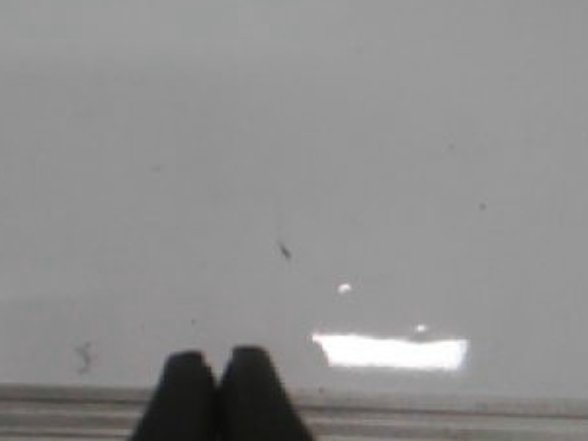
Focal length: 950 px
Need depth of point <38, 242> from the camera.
Depth: 17.4 centimetres.

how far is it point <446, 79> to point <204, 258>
It's about 5.6 centimetres.

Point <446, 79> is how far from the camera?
Maybe 17.9 centimetres.

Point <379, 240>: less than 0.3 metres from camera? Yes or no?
yes

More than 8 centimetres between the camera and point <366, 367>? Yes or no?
yes

